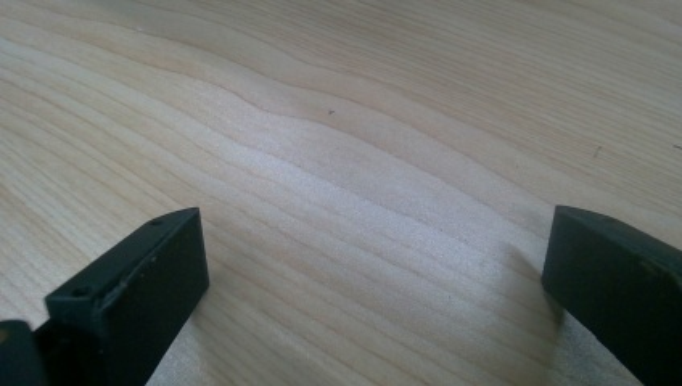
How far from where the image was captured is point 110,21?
177 mm

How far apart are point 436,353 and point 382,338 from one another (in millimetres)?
17

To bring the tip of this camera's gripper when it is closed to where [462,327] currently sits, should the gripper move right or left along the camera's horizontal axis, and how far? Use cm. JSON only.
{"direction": "right", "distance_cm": 3.0}

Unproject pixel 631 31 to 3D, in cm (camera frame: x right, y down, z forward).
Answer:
(14.8, -8.2, 17.7)

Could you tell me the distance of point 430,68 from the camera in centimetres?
15.8

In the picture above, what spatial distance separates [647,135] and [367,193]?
0.403ft

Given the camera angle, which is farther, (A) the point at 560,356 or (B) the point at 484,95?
(B) the point at 484,95

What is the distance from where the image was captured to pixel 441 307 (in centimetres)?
11.1

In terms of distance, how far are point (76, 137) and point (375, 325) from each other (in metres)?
0.140

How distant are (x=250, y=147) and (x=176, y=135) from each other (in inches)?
1.27

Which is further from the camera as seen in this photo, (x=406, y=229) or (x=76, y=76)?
(x=76, y=76)

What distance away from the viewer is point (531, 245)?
0.123 m

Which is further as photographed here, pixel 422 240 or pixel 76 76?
pixel 76 76

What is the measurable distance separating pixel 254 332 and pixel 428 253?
62 mm

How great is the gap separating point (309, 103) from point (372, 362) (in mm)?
100

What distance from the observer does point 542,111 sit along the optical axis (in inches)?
5.82

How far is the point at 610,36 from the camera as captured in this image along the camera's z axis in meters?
0.174

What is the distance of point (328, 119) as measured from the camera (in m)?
0.143

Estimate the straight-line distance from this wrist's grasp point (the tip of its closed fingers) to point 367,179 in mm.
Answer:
21

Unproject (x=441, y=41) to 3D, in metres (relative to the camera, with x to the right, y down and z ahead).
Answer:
(0.049, -0.073, 0.167)

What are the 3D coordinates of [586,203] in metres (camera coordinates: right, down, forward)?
(0.093, 0.004, 0.131)

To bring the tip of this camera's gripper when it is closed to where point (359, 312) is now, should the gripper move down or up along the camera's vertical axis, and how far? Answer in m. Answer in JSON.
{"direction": "down", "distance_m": 0.032}

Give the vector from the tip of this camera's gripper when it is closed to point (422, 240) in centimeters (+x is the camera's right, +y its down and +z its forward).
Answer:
(1.9, 1.0, 0.7)

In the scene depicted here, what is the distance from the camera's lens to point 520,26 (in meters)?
0.175

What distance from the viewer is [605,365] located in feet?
0.305
